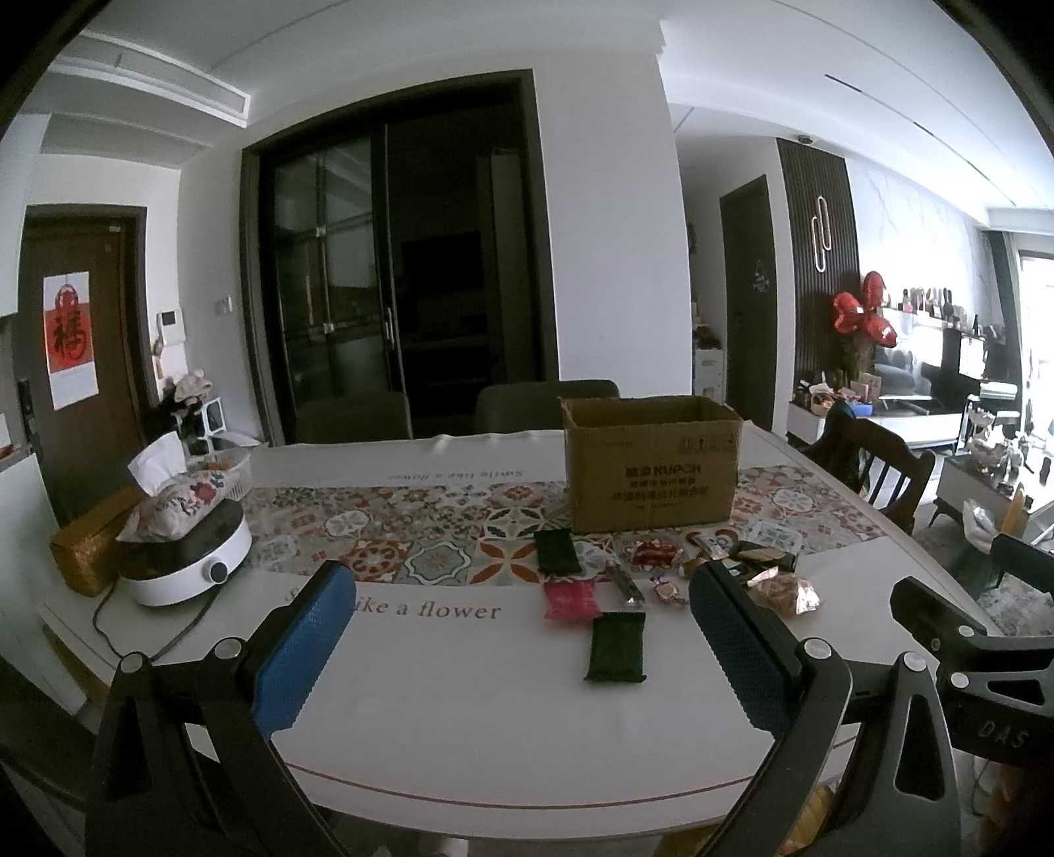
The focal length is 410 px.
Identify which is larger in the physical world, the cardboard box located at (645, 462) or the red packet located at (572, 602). cardboard box
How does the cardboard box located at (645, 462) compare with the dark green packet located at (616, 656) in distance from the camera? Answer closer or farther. farther
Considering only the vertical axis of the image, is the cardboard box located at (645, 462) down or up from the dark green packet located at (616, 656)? up
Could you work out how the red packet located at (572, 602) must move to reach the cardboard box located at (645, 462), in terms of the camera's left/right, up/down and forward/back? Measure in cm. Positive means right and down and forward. [10.4, -13.4, 11.2]
